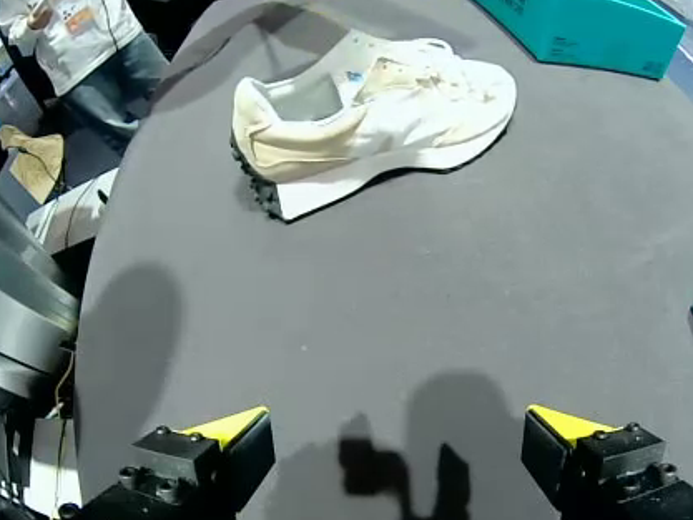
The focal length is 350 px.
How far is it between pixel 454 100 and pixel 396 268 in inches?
6.35

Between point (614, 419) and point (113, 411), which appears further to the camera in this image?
point (113, 411)

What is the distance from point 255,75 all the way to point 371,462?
0.50 m

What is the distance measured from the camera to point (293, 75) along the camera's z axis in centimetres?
44.3

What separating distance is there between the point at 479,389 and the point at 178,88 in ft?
1.95

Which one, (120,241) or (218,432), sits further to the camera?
(120,241)

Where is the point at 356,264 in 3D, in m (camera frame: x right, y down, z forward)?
(0.008, 0.004, 0.283)

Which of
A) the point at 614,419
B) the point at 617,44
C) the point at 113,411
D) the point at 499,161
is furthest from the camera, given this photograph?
the point at 617,44

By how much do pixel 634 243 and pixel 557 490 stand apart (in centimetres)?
29.4

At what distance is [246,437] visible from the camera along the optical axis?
0.09 metres

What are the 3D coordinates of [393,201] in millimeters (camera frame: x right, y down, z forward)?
(40, -52, 309)

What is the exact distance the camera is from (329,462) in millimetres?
211

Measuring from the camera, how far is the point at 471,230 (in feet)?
0.93

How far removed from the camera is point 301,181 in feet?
0.96

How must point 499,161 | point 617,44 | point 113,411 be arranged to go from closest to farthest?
point 113,411 < point 499,161 < point 617,44

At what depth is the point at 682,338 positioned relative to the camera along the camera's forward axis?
202mm

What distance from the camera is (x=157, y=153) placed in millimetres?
405

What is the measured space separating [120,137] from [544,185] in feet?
4.33

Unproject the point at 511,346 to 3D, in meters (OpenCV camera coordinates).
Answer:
(0.119, 0.063, 0.232)

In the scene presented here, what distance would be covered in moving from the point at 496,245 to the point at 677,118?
467 mm

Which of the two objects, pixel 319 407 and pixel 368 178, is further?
pixel 368 178

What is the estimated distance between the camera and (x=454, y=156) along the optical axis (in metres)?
0.31

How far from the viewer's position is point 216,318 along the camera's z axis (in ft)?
0.91
